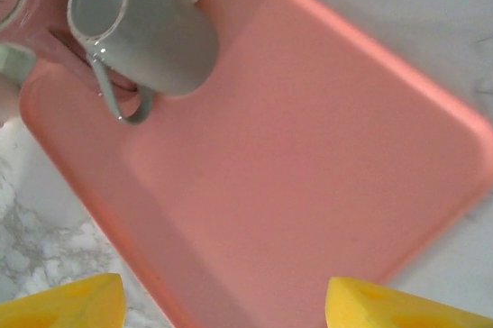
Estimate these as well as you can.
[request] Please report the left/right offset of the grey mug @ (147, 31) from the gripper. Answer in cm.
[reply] 5.3 cm to the left
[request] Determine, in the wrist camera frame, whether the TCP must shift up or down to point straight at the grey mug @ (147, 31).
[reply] Up
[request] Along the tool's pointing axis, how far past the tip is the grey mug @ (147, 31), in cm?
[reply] 17.7 cm
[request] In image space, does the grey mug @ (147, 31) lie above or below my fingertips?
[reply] Above
